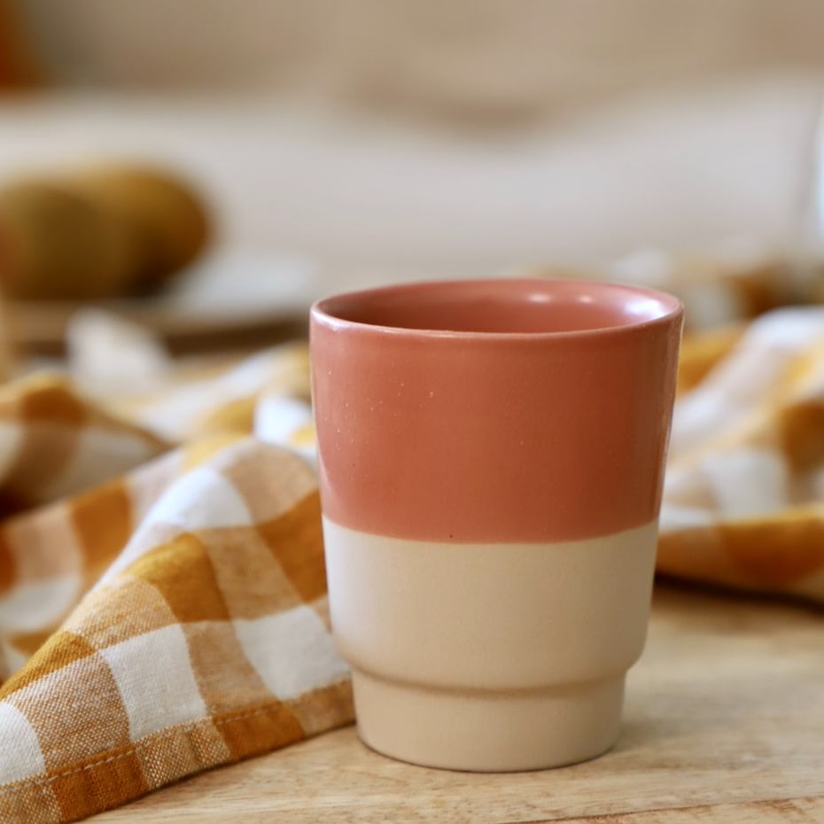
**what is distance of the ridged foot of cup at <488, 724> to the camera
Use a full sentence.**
From the viewpoint of this photo, the ridged foot of cup at <488, 724> is 0.355 meters away.

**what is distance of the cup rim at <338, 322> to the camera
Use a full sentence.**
From the viewpoint of this photo, the cup rim at <338, 322> is 0.345 meters away.

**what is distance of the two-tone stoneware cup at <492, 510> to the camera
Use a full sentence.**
From the viewpoint of this photo, the two-tone stoneware cup at <492, 510> is 0.339 meters away.

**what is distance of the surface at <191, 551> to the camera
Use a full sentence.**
From the viewpoint of this photo, the surface at <191, 551> is 0.400 meters away.

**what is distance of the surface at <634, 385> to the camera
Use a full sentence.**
From the viewpoint of this photo, the surface at <634, 385> is 0.339 meters away.

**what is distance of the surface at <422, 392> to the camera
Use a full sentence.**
From the viewpoint of this photo, the surface at <422, 392> is 0.337 meters away.

